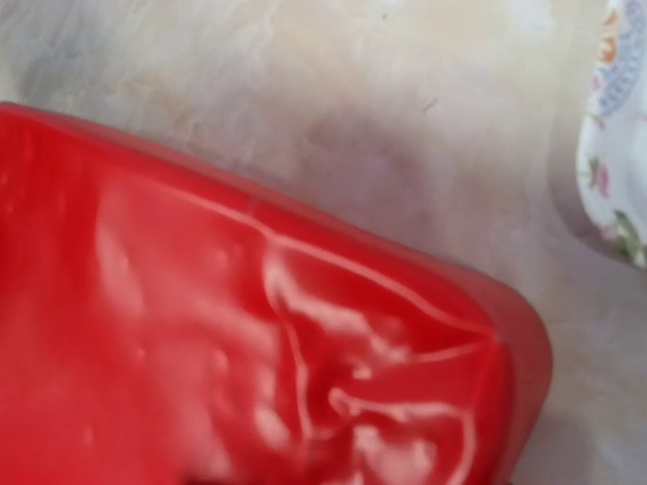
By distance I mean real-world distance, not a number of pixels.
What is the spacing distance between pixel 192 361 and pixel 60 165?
6.8cm

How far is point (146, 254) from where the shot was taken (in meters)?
0.125

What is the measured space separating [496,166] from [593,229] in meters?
0.030

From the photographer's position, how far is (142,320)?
0.126 metres

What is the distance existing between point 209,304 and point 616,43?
0.381 feet

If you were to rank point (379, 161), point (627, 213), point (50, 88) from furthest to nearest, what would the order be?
point (50, 88) > point (379, 161) > point (627, 213)

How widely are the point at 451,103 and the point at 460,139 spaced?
0.011 m

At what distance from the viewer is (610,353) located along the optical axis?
108mm

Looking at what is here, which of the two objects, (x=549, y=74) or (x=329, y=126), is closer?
(x=549, y=74)

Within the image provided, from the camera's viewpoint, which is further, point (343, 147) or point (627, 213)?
point (343, 147)

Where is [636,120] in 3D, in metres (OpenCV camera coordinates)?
(0.074, -0.029, 0.108)

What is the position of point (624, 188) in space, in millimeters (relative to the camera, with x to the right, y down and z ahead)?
(69, -12, 107)

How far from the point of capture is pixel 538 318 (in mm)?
117

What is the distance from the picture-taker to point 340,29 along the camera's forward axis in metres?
0.163

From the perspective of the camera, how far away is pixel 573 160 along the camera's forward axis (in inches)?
4.64

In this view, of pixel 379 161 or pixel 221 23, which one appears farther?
pixel 221 23

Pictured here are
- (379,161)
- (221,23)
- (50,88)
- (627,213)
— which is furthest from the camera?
(50,88)

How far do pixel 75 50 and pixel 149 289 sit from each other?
0.675 feet

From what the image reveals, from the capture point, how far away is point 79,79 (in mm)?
254

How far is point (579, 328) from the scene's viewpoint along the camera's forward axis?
0.112 meters

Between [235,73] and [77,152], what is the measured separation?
2.95 inches

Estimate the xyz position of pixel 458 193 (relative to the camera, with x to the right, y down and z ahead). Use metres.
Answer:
(0.037, -0.013, 0.133)

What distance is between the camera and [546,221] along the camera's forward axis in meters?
0.120
